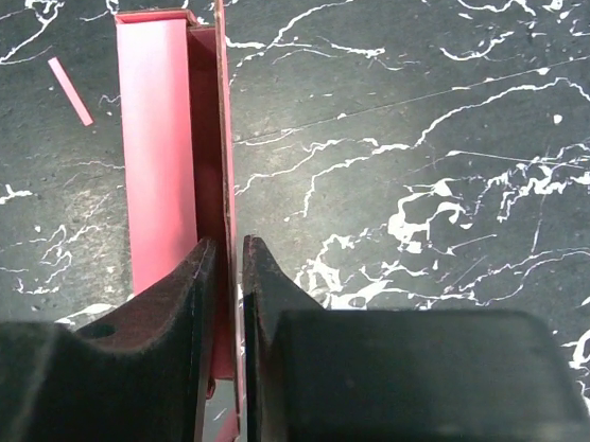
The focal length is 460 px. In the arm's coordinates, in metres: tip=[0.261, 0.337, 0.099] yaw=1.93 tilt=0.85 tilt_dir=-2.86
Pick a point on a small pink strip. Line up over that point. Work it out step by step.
Small pink strip: pixel (81, 108)
Where the gripper would land: (228, 246)
Offset right in the picture ≈ -0.066 m
Offset up in the picture ≈ 0.057 m
Picture right, in the arm's axes = (cos(yaw), sin(yaw)) = (cos(1.93), sin(1.93)) = (-0.352, 0.936)
Picture up, in the arm's axes = (-sin(yaw), cos(yaw)) = (-0.936, -0.352)
Move = offset right × picture right + offset up × picture up = -0.066 × (-0.352, 0.936) + 0.057 × (-0.936, -0.352) = (-0.030, -0.082) m
Goal = tip + move = (0.261, 0.337) + (-0.030, -0.082) = (0.231, 0.255) m
Distance to move = √((-0.030)² + (-0.082)²) = 0.087 m
Lined up already (within 0.02 m)? 0.087 ≥ 0.02, so no
